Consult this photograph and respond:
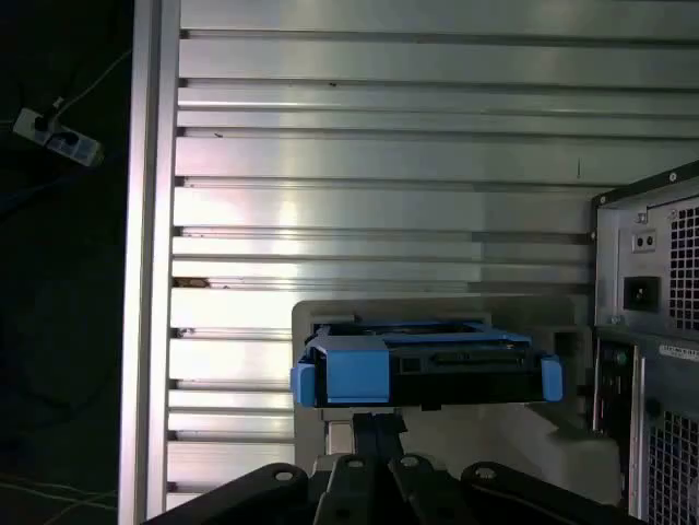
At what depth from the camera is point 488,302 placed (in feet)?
1.09

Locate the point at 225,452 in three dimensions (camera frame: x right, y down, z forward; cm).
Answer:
(-9.5, 14.4, 33.7)

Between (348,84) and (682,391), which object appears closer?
(682,391)

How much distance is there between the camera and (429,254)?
0.34 metres

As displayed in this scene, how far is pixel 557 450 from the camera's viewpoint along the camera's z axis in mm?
198

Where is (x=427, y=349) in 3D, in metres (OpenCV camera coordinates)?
(0.035, 0.036, 0.189)

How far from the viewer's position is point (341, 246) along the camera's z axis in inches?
13.51

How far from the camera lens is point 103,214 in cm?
116.2

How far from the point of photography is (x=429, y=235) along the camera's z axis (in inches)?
13.51

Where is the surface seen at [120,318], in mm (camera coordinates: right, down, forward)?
(-603, 137, 1149)

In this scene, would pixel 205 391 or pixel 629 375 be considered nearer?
pixel 629 375

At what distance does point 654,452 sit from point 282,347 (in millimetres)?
257

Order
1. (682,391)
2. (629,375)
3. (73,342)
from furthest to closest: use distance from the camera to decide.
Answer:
(73,342)
(629,375)
(682,391)

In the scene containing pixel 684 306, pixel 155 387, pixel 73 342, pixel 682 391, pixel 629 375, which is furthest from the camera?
pixel 73 342

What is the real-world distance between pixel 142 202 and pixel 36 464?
1179 mm

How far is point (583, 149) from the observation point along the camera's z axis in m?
0.34

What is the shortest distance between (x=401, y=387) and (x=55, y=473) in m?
1.34

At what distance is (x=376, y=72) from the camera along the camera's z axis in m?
0.35

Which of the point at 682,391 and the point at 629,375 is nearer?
the point at 682,391

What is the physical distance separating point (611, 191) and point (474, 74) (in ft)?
0.46

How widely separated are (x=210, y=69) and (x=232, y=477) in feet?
1.06

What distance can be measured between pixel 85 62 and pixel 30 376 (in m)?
0.87

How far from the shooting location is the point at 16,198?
3.791 ft
